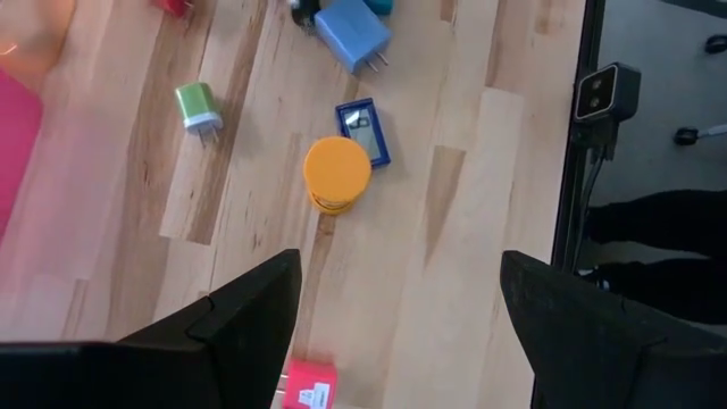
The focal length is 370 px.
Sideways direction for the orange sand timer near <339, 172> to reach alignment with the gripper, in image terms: right.
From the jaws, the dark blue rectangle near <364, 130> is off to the left as seen in the photo.
